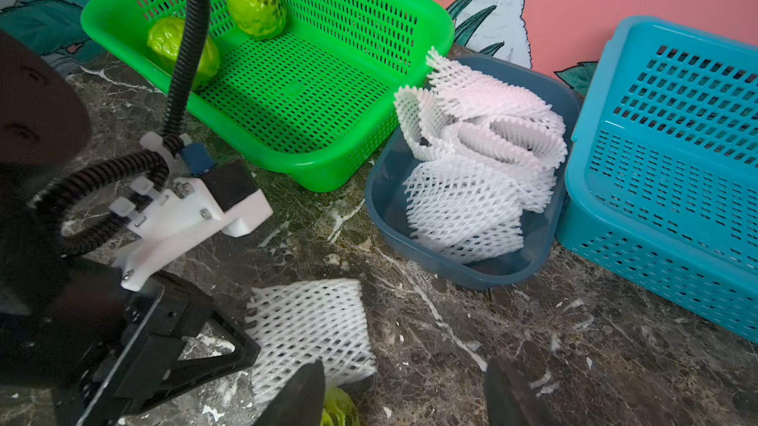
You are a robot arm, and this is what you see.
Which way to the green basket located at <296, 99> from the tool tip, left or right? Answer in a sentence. To reach the green basket located at <296, 99>, the hand has to go left.
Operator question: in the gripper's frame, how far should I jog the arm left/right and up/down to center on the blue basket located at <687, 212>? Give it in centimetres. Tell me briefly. It's 32.0 cm to the right and 4.9 cm down.
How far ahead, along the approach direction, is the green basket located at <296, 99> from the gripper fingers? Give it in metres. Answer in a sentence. The remaining forward travel before the fingers are even with the green basket located at <296, 99> is 0.343 m.
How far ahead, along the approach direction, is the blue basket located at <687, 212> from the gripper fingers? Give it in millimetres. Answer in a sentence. Along where the gripper points, the separation between its tips and the blue basket located at <687, 212> is 227 mm.
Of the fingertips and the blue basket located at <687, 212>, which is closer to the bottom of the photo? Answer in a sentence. The fingertips are nearer the bottom of the photo than the blue basket located at <687, 212>.
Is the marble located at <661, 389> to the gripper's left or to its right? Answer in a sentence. The lateral correction needed for the marble located at <661, 389> is to the right.
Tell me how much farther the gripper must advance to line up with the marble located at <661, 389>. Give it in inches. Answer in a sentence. The fingertips would come level with the marble located at <661, 389> after a forward move of 3.8 in.
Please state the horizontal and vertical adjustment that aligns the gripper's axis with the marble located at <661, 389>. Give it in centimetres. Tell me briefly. It's 22.6 cm to the right and 14.7 cm down.
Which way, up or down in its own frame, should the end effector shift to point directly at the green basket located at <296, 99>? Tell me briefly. Go up.
